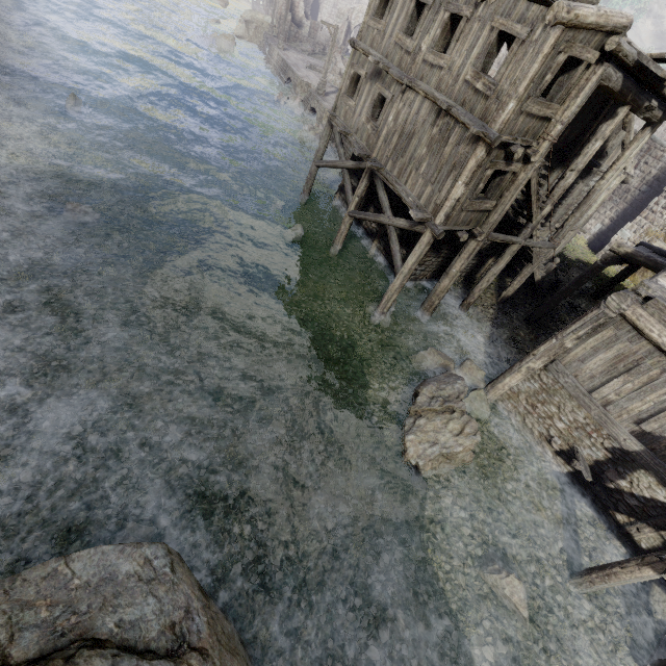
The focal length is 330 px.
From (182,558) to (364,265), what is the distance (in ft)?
44.3

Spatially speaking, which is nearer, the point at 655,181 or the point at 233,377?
the point at 233,377

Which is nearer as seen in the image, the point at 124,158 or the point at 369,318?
the point at 369,318

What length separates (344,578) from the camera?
7363mm

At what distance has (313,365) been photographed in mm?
11312

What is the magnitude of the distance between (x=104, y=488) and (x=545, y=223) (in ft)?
66.0

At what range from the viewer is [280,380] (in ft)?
34.3

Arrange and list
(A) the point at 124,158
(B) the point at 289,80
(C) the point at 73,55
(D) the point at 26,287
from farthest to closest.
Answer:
(B) the point at 289,80
(C) the point at 73,55
(A) the point at 124,158
(D) the point at 26,287

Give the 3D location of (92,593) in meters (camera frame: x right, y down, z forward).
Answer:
(-3.59, 3.89, 4.96)

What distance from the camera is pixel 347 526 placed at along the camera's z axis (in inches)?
320

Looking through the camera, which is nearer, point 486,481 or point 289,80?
point 486,481

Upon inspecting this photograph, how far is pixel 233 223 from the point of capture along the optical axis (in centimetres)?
1575

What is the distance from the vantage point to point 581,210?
1325cm

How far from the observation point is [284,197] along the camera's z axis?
1900cm

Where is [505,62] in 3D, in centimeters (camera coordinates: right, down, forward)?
(446, -700, 863)

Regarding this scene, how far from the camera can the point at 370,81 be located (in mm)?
13492

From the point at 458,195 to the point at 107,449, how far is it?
11640 mm

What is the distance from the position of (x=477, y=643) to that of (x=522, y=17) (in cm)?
1472

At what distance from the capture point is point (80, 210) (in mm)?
12195

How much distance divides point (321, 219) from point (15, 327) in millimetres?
13932

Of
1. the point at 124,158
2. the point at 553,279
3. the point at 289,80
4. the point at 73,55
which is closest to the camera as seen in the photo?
the point at 124,158

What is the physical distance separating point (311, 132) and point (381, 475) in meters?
26.4

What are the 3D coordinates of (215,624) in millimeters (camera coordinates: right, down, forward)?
(-1932, 4818, 5496)
